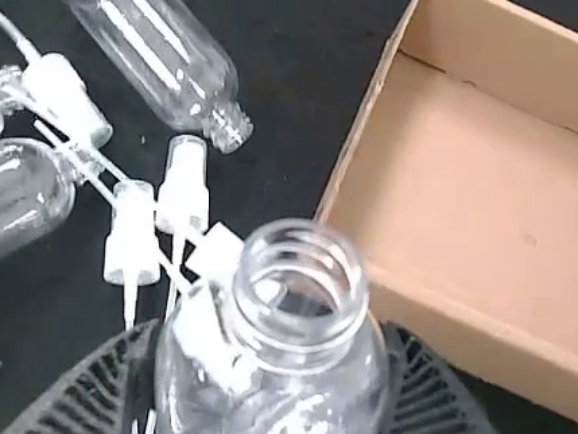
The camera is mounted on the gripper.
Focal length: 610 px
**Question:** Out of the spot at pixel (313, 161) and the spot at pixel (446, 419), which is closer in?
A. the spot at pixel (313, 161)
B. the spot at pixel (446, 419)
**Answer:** B

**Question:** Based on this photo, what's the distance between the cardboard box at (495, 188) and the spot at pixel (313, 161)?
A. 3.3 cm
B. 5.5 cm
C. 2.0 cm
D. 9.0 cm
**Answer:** D

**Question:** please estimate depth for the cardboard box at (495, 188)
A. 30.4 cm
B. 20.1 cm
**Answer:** A

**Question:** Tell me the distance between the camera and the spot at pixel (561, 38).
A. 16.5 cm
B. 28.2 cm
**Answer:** B

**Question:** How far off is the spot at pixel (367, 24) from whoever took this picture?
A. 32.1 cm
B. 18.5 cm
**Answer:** A

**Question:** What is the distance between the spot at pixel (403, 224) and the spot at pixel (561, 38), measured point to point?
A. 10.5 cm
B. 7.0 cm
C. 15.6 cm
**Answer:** A

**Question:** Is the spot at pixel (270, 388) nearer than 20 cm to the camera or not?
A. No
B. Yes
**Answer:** B

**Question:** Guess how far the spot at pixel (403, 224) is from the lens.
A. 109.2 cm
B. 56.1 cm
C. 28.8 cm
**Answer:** C

